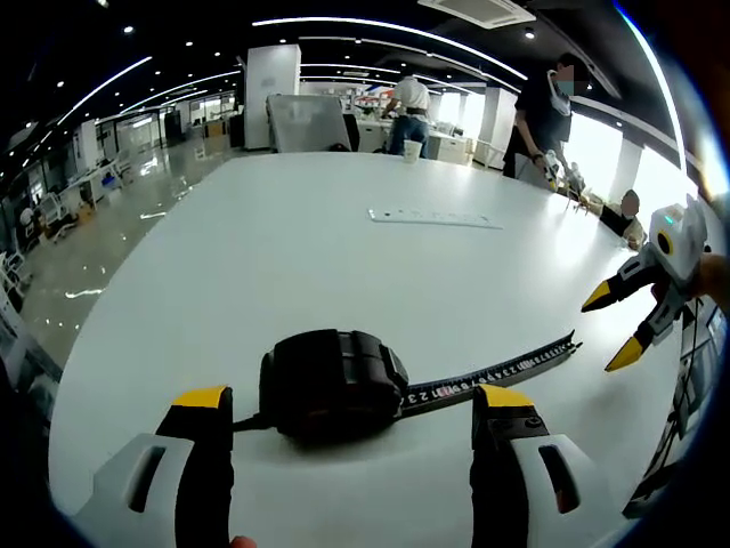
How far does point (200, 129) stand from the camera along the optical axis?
3494mm

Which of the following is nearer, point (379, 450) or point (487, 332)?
point (379, 450)

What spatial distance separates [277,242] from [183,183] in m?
3.67

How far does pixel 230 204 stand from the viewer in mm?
419

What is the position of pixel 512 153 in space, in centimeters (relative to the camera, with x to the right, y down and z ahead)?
(88.4, -74.0, 105.8)

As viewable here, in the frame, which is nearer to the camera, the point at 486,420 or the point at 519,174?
the point at 486,420

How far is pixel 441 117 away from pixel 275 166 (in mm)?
5989

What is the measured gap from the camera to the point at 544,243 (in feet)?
1.41

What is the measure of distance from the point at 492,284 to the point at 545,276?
0.469ft

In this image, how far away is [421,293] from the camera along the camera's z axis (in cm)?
26.6

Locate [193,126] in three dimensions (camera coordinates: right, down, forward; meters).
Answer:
(-3.592, -3.313, 3.437)

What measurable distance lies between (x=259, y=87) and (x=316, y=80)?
1834mm

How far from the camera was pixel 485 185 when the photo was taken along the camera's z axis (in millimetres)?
719

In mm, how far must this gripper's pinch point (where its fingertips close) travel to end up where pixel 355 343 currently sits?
28

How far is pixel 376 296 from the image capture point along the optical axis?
0.26 meters

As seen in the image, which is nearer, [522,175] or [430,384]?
[430,384]

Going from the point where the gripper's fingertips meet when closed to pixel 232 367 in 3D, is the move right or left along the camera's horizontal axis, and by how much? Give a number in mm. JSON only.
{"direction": "left", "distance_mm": 112}

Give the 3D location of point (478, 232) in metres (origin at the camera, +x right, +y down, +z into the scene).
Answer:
(0.223, -0.092, 0.413)

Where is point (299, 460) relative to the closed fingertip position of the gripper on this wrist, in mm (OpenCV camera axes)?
(-45, 63, 11)

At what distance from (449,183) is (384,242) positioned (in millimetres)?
452

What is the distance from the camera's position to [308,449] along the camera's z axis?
0.441 feet

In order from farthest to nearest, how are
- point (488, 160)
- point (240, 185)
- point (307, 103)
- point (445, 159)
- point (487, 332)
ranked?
point (488, 160), point (445, 159), point (307, 103), point (240, 185), point (487, 332)

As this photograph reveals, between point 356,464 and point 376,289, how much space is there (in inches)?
7.07

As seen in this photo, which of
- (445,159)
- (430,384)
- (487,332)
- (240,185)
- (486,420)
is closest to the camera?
(486,420)

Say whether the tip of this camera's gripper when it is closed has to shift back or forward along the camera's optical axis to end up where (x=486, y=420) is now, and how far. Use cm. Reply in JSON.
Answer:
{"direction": "back", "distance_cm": 4.2}

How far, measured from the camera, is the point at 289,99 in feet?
2.93

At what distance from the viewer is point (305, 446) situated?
13.5 centimetres
